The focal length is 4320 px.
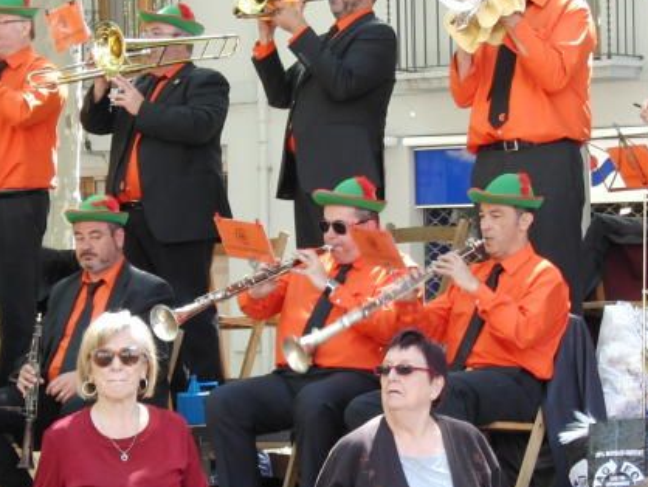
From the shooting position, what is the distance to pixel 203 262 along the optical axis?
66.8 feet

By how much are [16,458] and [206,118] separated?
185 cm

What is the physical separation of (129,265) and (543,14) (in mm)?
2230

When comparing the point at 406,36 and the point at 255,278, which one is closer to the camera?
the point at 255,278

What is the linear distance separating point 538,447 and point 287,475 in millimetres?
1595

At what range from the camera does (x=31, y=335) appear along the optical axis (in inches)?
796

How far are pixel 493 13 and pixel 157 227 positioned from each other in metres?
3.60

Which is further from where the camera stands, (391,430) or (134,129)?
(134,129)

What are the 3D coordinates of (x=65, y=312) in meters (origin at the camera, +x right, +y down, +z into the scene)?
(-1.11, 0.30, 18.67)

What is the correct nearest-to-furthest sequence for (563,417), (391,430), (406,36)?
(391,430) < (563,417) < (406,36)

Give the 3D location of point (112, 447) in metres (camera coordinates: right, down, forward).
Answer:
(-0.70, 0.67, 14.26)

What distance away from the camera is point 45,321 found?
18860 mm

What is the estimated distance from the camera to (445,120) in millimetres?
40108

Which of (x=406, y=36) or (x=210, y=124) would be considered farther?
(x=406, y=36)

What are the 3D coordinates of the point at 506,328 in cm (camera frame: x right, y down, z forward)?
(70, 32, 1654)

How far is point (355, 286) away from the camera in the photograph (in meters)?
17.7

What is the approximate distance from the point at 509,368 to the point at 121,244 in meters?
2.54

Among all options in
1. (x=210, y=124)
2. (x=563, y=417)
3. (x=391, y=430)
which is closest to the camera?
(x=391, y=430)

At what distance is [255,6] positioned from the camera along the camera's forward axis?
722 inches

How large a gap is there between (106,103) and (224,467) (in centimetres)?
356

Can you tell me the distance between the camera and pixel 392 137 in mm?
40847

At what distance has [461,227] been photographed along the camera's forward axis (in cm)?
1880

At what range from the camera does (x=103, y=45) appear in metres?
20.2
